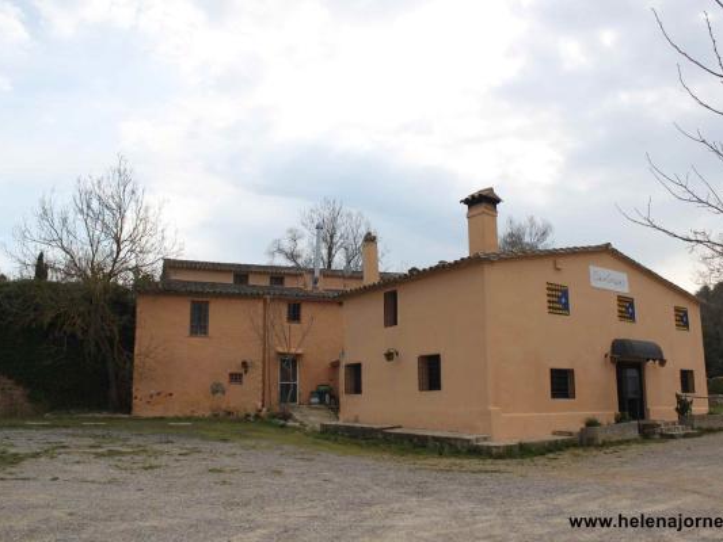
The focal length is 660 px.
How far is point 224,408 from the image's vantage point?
24234 millimetres

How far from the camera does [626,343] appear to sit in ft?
57.1

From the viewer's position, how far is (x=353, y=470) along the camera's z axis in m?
11.3

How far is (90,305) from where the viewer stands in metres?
23.5

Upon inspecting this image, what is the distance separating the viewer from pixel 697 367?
69.5 feet

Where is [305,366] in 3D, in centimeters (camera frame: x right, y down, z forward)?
(-214, 370, 2571)

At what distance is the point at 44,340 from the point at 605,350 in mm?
19246

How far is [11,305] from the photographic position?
78.5 ft

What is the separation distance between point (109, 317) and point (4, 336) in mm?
3741

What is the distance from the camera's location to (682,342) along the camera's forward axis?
815 inches

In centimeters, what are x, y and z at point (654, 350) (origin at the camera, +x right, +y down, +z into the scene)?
(814, 221, 1827)

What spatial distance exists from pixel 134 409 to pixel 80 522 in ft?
57.4

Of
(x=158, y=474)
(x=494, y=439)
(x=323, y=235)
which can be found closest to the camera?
(x=158, y=474)

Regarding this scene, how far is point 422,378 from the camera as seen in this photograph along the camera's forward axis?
56.1 feet

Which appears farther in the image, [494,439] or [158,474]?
[494,439]

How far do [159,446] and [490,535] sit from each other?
998cm

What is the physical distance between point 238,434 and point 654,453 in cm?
1049

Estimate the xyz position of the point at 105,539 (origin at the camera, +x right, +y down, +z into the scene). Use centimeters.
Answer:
(-228, 240, 596)

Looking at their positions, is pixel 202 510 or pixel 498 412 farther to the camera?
pixel 498 412

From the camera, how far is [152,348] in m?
23.7

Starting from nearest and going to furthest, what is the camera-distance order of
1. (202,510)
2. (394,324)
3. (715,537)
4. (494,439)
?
(715,537) < (202,510) < (494,439) < (394,324)

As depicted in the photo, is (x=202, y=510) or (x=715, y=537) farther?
(x=202, y=510)

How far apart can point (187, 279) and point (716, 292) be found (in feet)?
119
